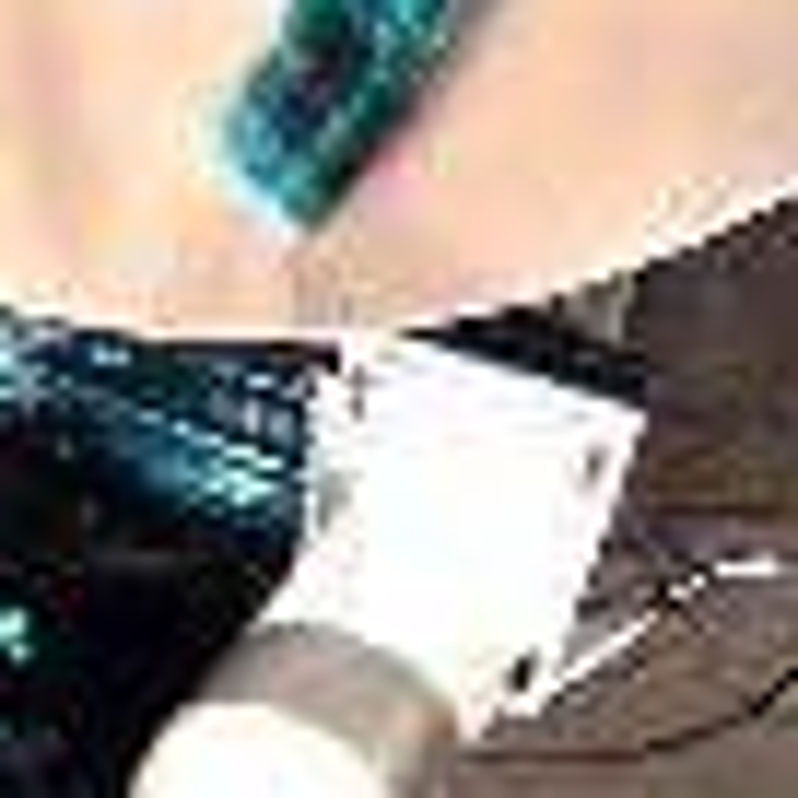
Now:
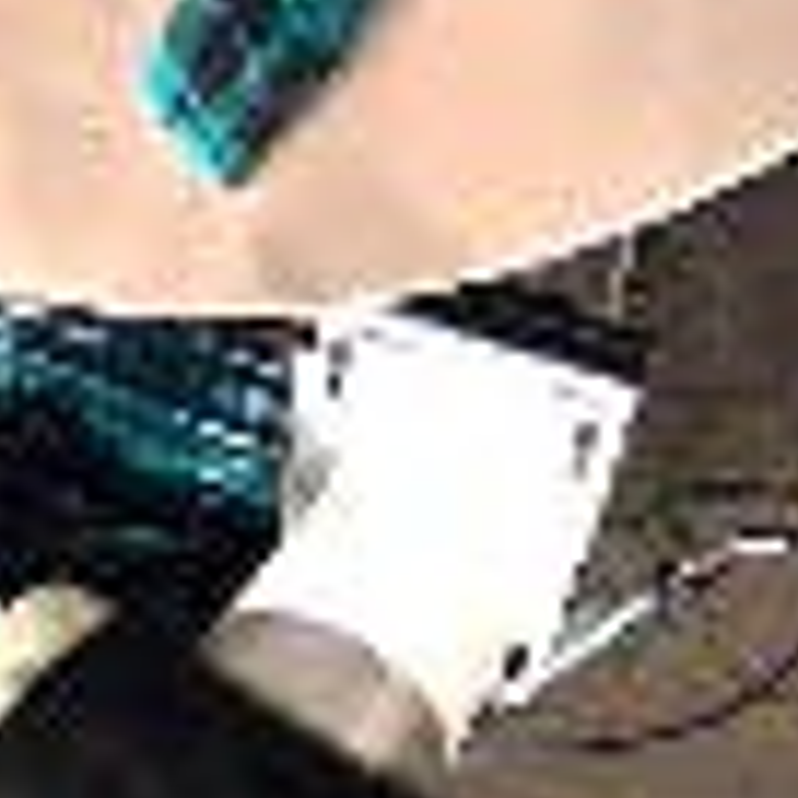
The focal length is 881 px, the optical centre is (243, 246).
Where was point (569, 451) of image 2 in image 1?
[578, 473]
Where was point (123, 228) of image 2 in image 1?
[170, 258]
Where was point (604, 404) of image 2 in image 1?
[613, 428]
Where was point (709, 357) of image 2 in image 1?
[711, 383]
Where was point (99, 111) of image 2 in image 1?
[172, 160]
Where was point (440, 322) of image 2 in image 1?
[447, 346]
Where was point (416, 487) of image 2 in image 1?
[431, 507]
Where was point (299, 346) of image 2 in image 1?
[321, 370]
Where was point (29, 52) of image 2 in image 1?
[102, 102]
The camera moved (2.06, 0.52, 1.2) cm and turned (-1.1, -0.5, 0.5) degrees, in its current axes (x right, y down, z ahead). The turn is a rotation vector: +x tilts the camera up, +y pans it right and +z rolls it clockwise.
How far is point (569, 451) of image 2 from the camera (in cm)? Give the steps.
Same point in image 1: (578, 473)
Lens distortion: too large to triangulate
Estimated depth ~ 32.4 cm
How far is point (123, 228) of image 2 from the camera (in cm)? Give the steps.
Same point in image 1: (170, 258)
Lens distortion: small
Corrected for the turn = (170, 258) rotated by (1.1, 0.5, -0.5) degrees = (178, 242)
Shift in x = 178 - 123 = 55 px
Pixels from centre = 178 - 243 = -65 px
Depth = (focal length * move right - pixels from centre * move ahead) / shift = (881 * 2.06 - (-65) * 1.2) / 55 = (1814.86 - (-78)) / 55 = 1892.86 / 55 = 34.4 cm
